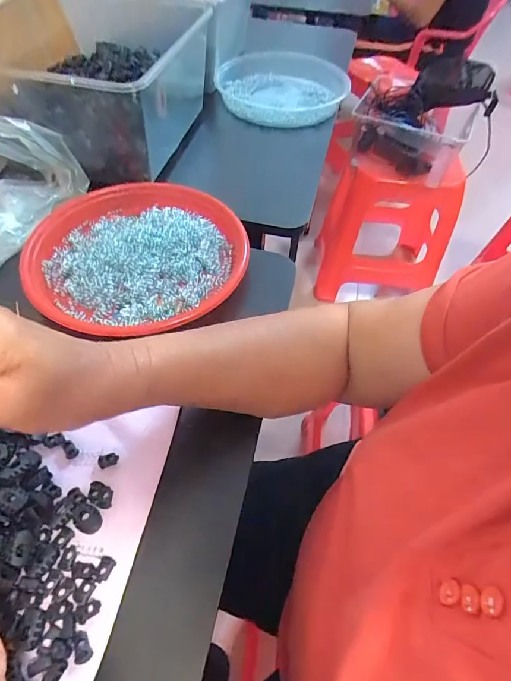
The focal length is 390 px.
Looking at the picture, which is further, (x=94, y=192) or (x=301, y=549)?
(x=94, y=192)

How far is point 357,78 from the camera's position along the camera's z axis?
154.4 cm

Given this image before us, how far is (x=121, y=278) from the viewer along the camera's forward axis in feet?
1.374

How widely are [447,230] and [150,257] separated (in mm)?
1090

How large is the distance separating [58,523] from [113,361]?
5.70 inches

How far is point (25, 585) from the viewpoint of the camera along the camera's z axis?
0.263 m

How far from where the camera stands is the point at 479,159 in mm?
1200

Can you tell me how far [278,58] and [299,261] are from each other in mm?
975

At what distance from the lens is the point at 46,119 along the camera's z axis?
0.487 meters

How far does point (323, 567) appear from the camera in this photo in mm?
276

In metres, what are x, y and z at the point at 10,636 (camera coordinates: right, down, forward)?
(-0.154, 0.186, 0.248)

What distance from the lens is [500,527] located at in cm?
19.1

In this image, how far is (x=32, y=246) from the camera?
0.425 meters

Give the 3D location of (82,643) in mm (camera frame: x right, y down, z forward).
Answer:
(-109, 191, 248)

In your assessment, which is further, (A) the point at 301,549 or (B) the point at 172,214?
(B) the point at 172,214

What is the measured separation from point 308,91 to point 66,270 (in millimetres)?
591

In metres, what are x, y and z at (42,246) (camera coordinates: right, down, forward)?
(-0.239, -0.105, 0.442)

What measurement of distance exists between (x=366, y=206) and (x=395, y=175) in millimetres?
193

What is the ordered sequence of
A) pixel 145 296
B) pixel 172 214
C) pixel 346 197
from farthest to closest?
pixel 346 197, pixel 172 214, pixel 145 296

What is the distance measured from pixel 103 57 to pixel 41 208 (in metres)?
0.228

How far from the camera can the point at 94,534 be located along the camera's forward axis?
0.288 meters

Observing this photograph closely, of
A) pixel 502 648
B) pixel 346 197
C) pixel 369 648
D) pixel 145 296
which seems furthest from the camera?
pixel 346 197

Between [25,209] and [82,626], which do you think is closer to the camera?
[82,626]
